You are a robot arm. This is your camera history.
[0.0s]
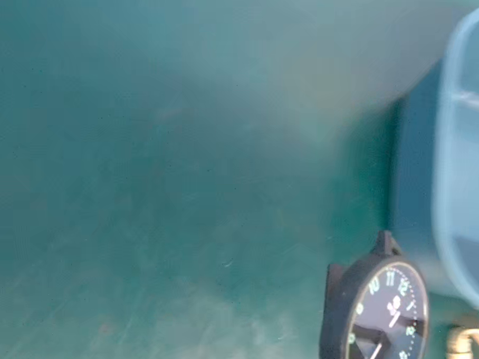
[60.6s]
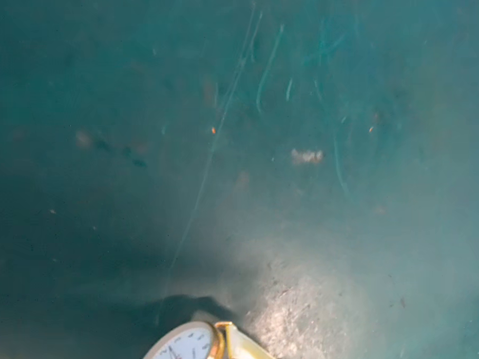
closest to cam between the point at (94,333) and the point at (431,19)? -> Pretty sure it's the point at (94,333).
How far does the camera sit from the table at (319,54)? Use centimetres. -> It's roughly 14.7 cm from the lens.
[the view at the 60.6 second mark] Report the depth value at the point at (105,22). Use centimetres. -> Roughly 13.0 cm.
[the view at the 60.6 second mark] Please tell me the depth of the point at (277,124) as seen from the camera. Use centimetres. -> Depth: 14.3 cm.
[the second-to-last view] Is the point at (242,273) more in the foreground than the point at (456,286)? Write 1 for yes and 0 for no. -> 0
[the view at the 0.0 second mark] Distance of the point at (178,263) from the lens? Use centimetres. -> Close to 19.5 cm.
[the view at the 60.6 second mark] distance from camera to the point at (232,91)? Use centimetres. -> The depth is 13.9 cm.
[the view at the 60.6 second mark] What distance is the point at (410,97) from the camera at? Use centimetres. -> The camera is 15.8 cm from the point at (410,97).
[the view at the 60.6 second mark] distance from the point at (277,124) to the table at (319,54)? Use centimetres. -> Best guess: 3.4 cm.
